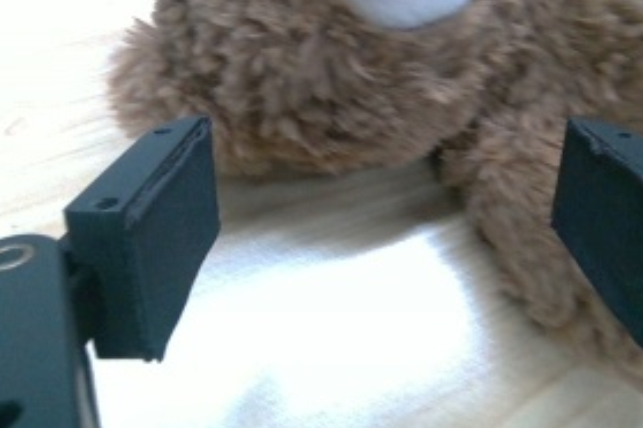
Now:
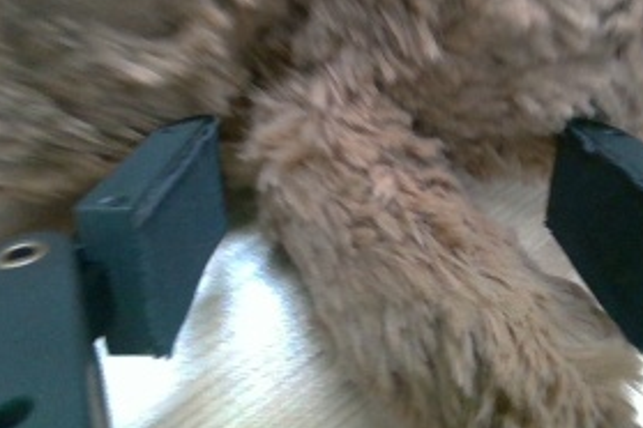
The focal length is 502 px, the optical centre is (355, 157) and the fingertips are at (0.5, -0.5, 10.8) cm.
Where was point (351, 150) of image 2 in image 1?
[548, 156]
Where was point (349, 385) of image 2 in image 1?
[532, 324]
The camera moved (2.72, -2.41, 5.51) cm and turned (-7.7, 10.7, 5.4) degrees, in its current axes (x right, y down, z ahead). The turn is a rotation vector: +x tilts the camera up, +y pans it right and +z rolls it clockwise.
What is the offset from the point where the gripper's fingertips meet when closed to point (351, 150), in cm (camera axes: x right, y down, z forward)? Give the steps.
In image 1: (548, 156)
Lens distortion: small
Without the rotation = (548, 156) rotated by (7.7, -10.7, -5.4) degrees = (444, 77)
Parallax in x = 444 − 351 = 93 px
Pixels from centre = 444 − 355 = 89 px
Depth = (focal length × move right − pixels from centre × move ahead) / parallax = (502 × 2.72 − 89 × 5.51) / 93 = (1365.44 − 490.39) / 93 = 875.05 / 93 = 9.4 cm
Right of the camera = (x − centre x) × depth / focal length = (351 − 355) × 9.4 / 502 = -0.1 cm
Down from the camera = (y − centre y) × depth / focal length = (150 − 157) × 9.4 / 502 = -0.1 cm
From the fingertips = (right, down, depth) − fingertips = (-0.1, -0.1, 9.4) − (0.5, -0.5, 10.8) = (-0.6, 0.4, -1.4) cm
If I closed now, would that point be between the fingertips? yes
